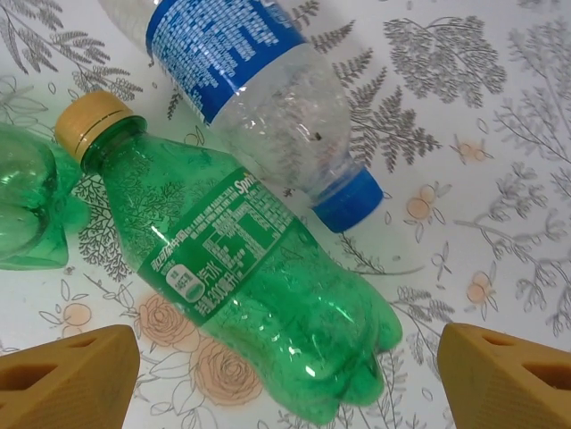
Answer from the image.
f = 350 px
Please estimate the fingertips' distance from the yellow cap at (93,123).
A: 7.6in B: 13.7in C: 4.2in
C: 4.2in

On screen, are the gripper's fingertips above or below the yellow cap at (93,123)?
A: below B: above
A: below

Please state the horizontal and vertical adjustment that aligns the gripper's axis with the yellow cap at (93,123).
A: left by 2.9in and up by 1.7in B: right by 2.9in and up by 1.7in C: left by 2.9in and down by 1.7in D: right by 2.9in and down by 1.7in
A: left by 2.9in and up by 1.7in

